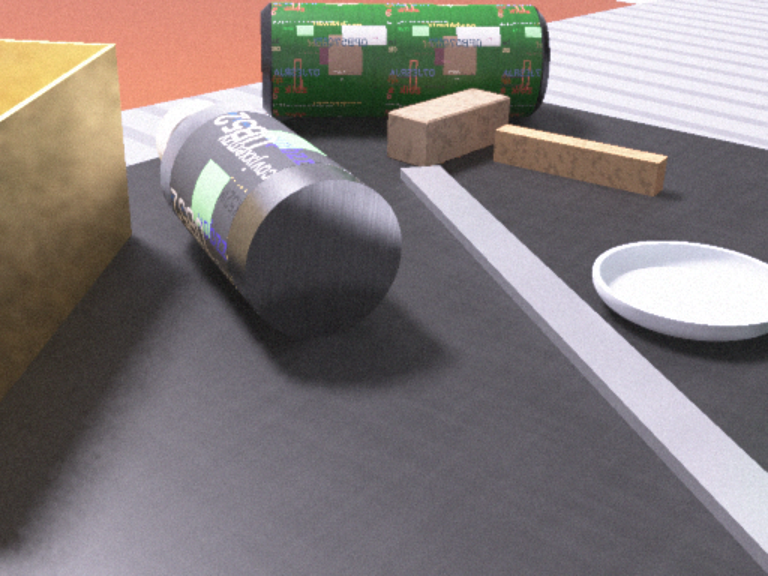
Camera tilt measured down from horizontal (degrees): 25
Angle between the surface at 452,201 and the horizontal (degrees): 0
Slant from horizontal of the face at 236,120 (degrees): 8
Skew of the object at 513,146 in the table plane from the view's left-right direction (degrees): 33
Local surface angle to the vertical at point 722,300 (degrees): 90
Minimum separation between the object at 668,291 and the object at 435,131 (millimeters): 116
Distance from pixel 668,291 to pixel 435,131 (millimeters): 141
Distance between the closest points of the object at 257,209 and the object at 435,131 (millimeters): 76
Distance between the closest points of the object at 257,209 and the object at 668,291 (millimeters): 62
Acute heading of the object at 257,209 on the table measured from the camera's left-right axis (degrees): 63
